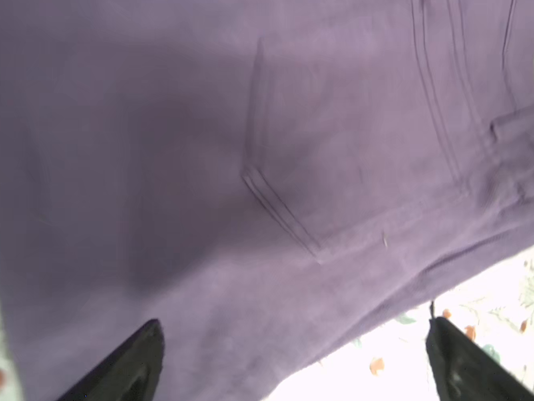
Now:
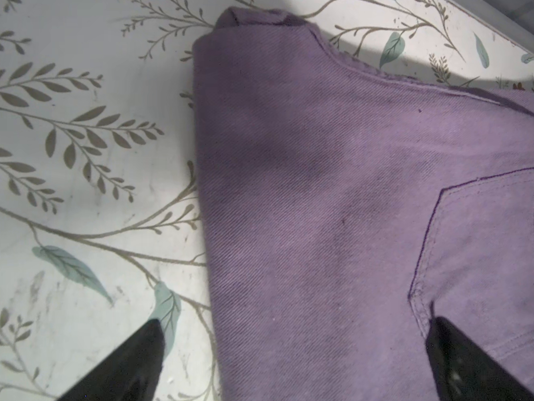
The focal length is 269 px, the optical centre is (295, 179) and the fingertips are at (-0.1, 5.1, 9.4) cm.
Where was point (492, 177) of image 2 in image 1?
[338, 15]
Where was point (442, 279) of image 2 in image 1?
[292, 149]
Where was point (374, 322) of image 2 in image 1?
[201, 210]
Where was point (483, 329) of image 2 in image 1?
[364, 200]
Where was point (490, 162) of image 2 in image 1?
out of view
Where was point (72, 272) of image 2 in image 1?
out of view
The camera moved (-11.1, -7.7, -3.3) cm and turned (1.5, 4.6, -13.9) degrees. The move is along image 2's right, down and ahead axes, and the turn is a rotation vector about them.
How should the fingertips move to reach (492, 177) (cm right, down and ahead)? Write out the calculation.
Same point in image 1: (338, 15)
Lens distortion: small
Without the rotation = (338, 15) rotated by (-1.5, -4.6, 13.9) degrees = (352, 39)
Disparity in x = 352 − 492 = -140 px
Pixels from centre = 352 − 295 = 57 px
Depth = (focal length × move right − pixels from centre × move ahead) / disparity = (269 × (-11.1) − 57 × (-3.3)) / (-140) = (-2985.9 − (-188.1)) / (-140) = -2797.8 / (-140) = 20.0 cm
Right of the camera = (x − centre x) × depth / focal length = (492 − 295) × 20.0 / 269 = 14.6 cm
Down from the camera = (y − centre y) × depth / focal length = (177 − 179) × 20.0 / 269 = -0.1 cm
Offset = (right, down, depth) − fingertips = (14.6, -0.1, 20.0) − (-0.1, 5.1, 9.4) = (14.7, -5.2, 10.6) cm
Would the fingertips close on that exact spot? no
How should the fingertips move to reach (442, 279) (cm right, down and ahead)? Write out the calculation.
Same point in image 1: (292, 149)
Lens distortion: small
Without the rotation = (292, 149) rotated by (-1.5, -4.6, 13.9) degrees = (277, 154)
Disparity in x = 277 − 442 = -165 px
Pixels from centre = 277 − 295 = -18 px
Depth = (focal length × move right − pixels from centre × move ahead) / disparity = (269 × (-11.1) − (-18) × (-3.3)) / (-165) = (-2985.9 − 59.4) / (-165) = -3045.3 / (-165) = 18.5 cm
Right of the camera ≈ 10.1 cm
Down from the camera ≈ 6.4 cm
Offset = (right, down, depth) − fingertips = (10.1, 6.4, 18.5) − (-0.1, 5.1, 9.4) = (10.2, 1.3, 9.1) cm
Would the fingertips close on that exact spot? no
